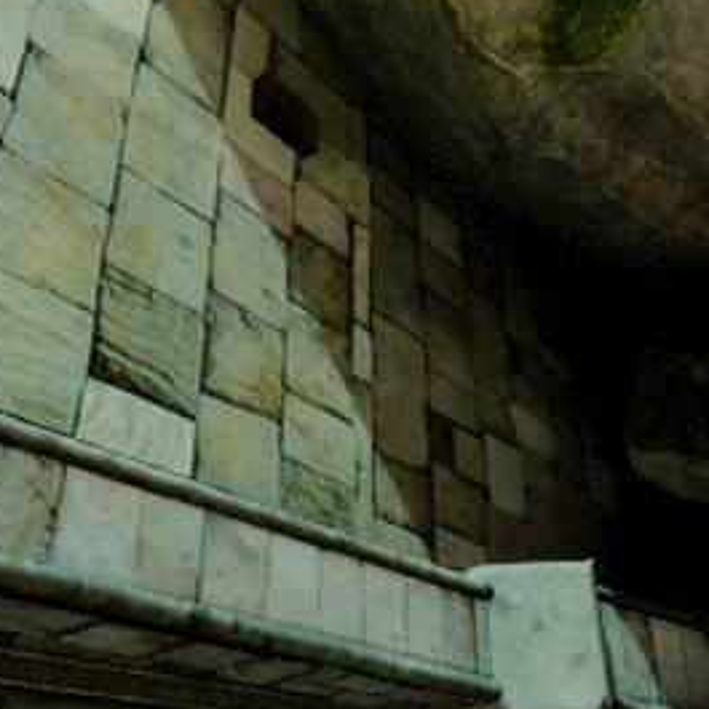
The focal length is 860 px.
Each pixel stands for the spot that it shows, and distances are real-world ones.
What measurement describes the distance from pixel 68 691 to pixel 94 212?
7.69 feet

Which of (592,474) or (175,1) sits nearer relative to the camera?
(175,1)

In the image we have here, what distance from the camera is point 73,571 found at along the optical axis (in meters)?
2.79

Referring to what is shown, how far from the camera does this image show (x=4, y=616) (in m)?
2.75

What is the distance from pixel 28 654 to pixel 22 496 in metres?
0.62

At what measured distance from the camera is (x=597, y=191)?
527cm

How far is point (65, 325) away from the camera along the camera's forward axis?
13.4 feet

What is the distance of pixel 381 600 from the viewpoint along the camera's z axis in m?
3.83

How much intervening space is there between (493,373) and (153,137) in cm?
341

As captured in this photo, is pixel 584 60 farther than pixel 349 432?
No

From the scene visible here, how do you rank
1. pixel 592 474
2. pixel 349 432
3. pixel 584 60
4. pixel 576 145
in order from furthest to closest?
pixel 592 474
pixel 349 432
pixel 576 145
pixel 584 60

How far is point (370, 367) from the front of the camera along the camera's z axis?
5.80 metres

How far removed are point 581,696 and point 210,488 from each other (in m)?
2.27

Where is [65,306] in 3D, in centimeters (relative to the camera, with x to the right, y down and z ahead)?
(-130, -21, 412)

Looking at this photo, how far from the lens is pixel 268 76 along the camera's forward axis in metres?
5.94

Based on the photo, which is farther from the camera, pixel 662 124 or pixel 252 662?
pixel 662 124

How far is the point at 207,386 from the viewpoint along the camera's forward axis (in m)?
4.60

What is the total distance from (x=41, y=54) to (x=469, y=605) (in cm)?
355

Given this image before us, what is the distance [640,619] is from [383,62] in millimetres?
3868

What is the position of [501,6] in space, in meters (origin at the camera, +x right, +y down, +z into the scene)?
(0.83, -1.91, 4.75)

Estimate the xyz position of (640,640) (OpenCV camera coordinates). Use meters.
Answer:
(1.73, 1.72, 4.90)

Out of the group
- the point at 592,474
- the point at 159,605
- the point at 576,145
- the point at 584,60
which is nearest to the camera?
the point at 159,605

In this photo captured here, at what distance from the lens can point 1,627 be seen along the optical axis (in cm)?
287
